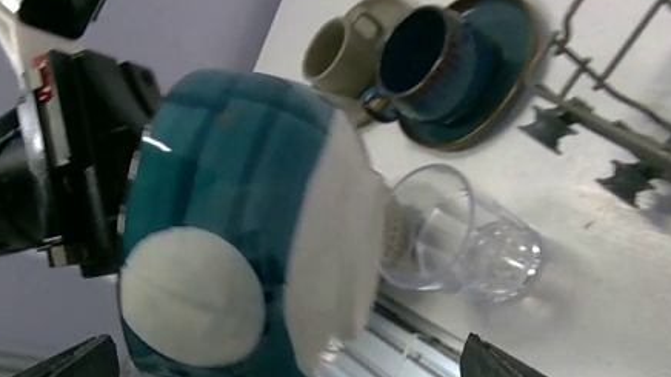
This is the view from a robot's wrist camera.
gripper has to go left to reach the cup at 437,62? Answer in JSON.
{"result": false}
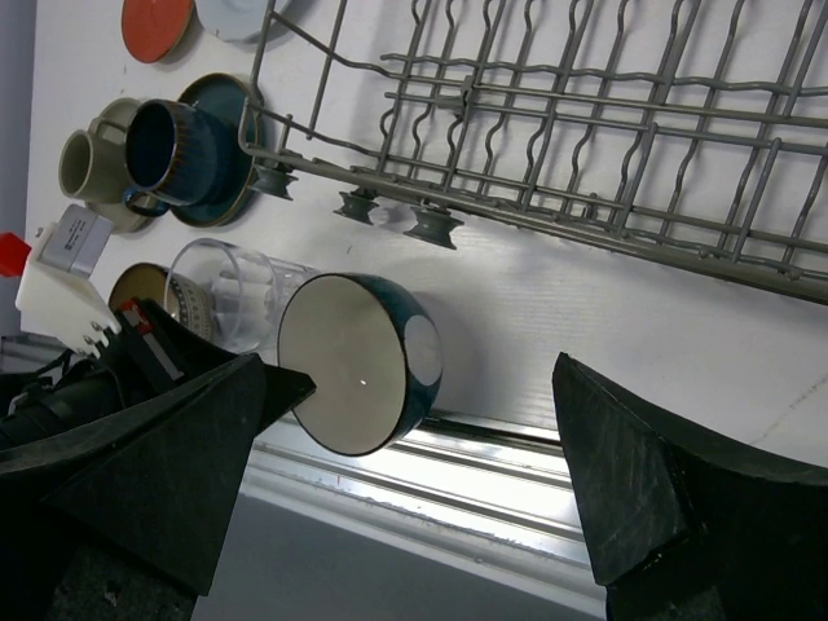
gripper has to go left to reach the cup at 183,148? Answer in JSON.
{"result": true}
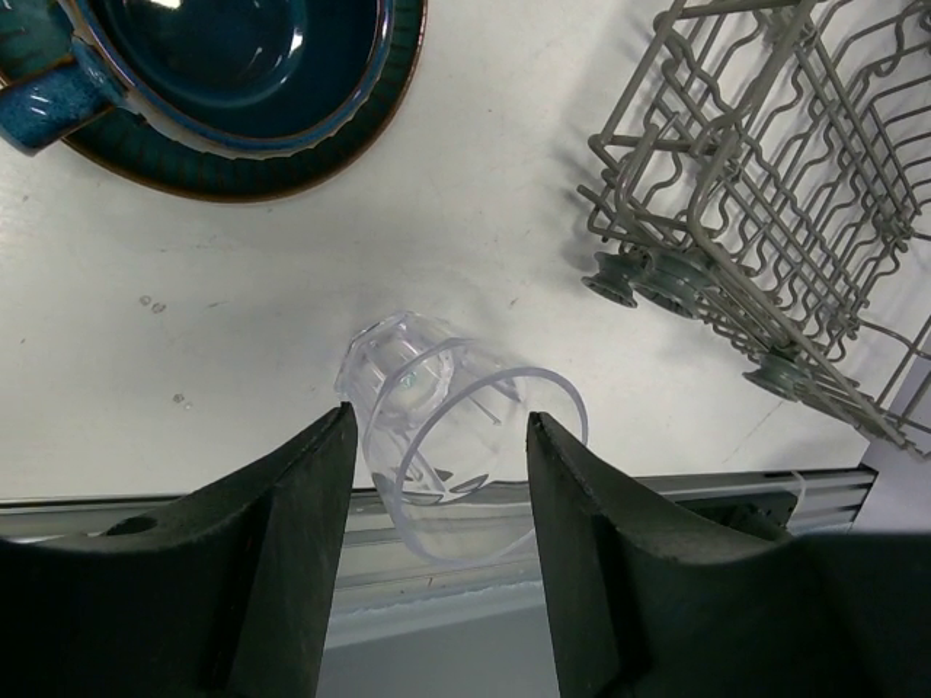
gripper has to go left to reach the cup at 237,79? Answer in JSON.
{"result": true}
